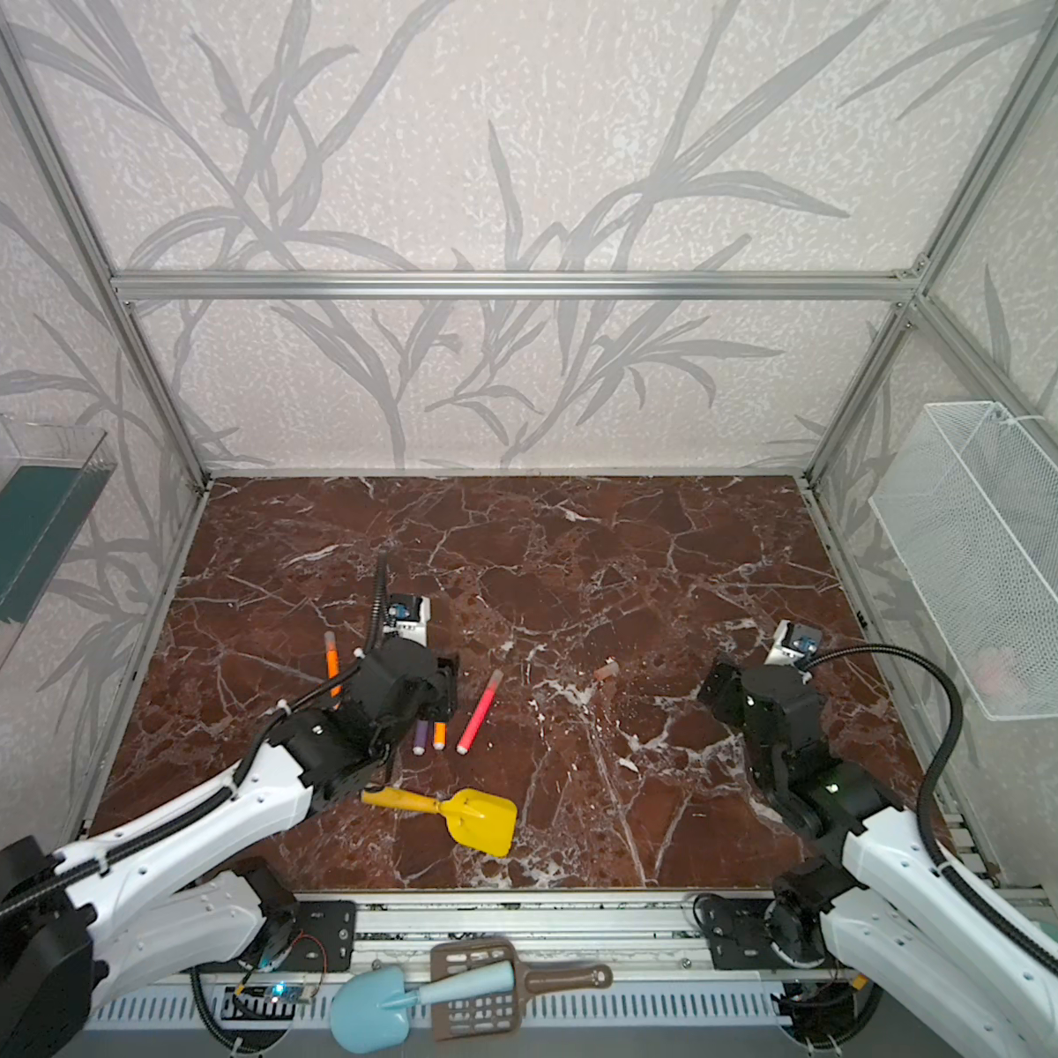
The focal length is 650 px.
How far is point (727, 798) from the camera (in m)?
0.86
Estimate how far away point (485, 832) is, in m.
0.82
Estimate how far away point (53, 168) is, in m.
0.82
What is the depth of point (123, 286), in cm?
96.0
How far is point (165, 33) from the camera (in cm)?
74.7
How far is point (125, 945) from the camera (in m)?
0.49
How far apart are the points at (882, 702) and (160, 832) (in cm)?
94.9
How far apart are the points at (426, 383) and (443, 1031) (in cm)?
91.0
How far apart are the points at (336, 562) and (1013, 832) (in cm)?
102.7
